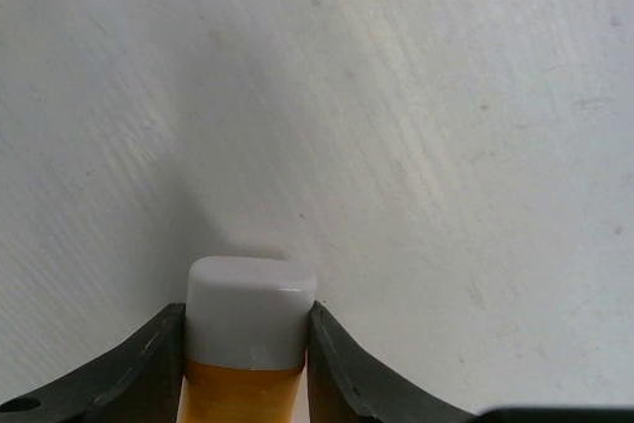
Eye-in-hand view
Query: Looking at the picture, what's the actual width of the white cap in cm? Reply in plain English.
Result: Around 3.2 cm across.
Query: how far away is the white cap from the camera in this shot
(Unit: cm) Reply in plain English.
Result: It's roughly 12.8 cm from the lens.
